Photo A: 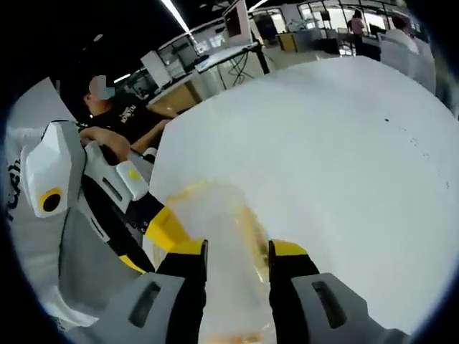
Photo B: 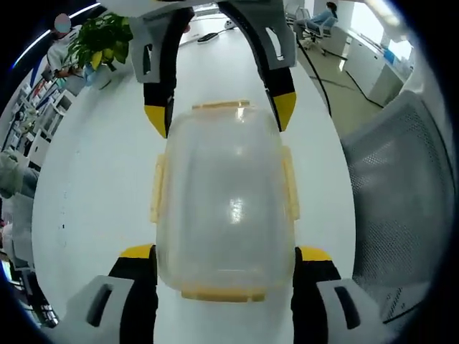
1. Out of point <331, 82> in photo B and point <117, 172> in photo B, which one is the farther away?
point <331, 82> in photo B
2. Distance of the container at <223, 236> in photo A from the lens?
200 millimetres
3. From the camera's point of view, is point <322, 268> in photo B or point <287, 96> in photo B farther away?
point <287, 96> in photo B
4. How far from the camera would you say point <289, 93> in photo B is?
101 millimetres
